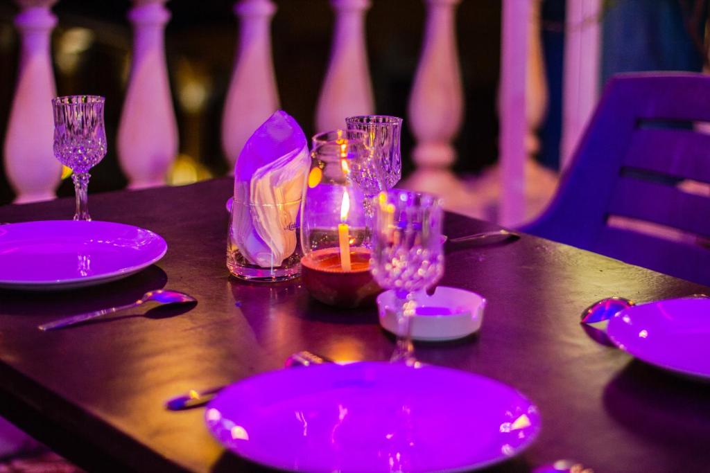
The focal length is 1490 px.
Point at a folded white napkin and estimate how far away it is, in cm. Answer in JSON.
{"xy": [270, 190], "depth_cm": 157.4}
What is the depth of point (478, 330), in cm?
143.7
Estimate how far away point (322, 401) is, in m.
1.261
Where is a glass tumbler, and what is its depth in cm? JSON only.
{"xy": [264, 241], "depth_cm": 157.6}
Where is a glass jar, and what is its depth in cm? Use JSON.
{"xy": [337, 220], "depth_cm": 154.5}
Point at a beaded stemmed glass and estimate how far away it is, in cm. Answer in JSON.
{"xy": [407, 255], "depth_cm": 128.6}
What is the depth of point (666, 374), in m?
1.343
